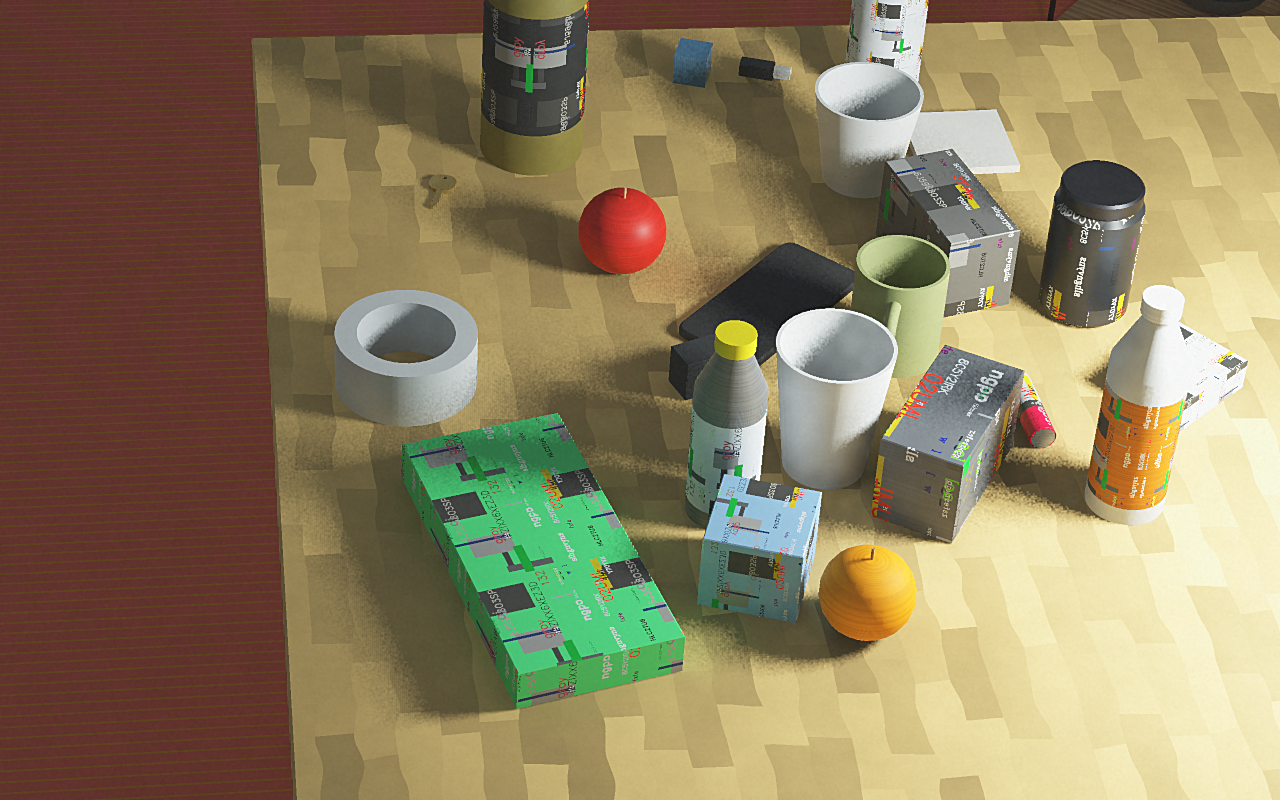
measured depth of the plug located at (763, 69)	2.81 meters
distance the plug located at (763, 69) to pixel (533, 96)	0.27 meters
point-to-point distance the cup located at (864, 123)–pixel (881, 472)	0.40 meters
3D dist pixel (1241, 773) to pixel (1151, 578)	0.20 meters
farther from camera (pixel (19, 111) vs the cup located at (864, 123))	pixel (19, 111)
